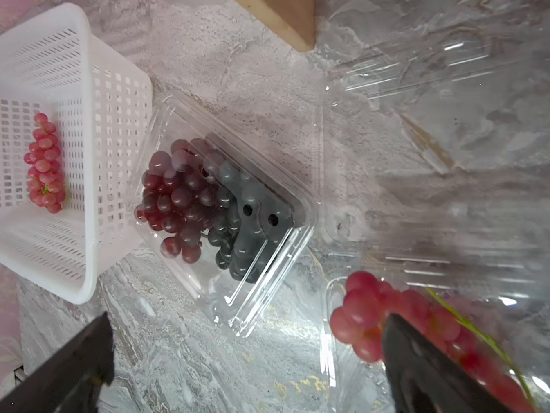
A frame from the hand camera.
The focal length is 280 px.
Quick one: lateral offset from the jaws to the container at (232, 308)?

Left by 1.2 centimeters.

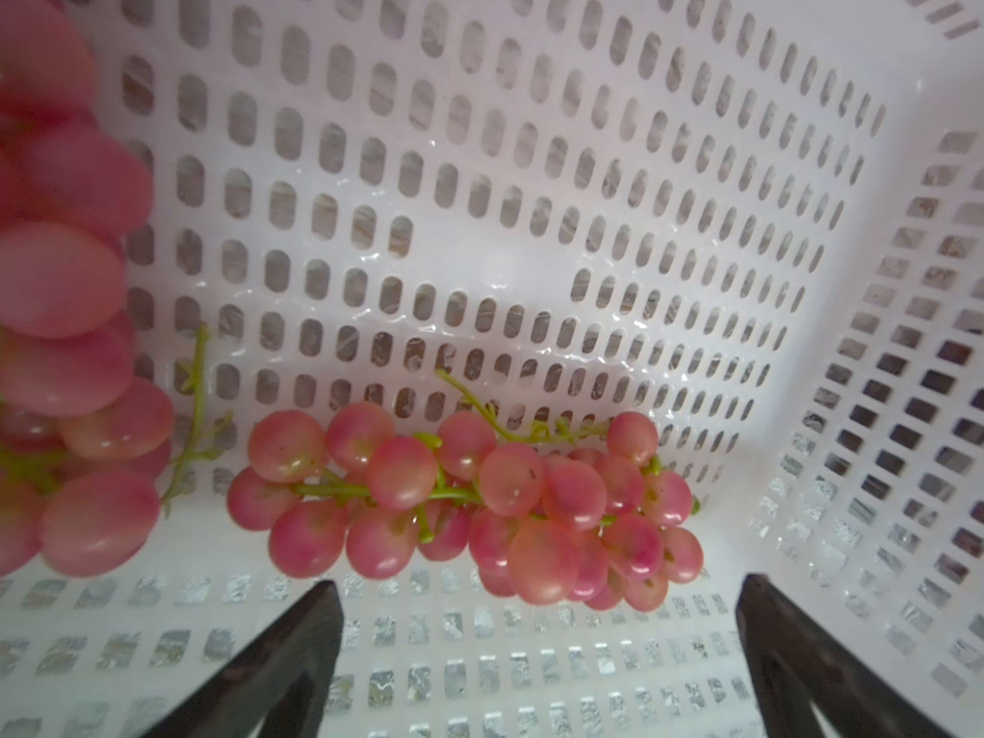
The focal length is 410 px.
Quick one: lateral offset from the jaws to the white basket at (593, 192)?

Right by 1.6 centimeters.

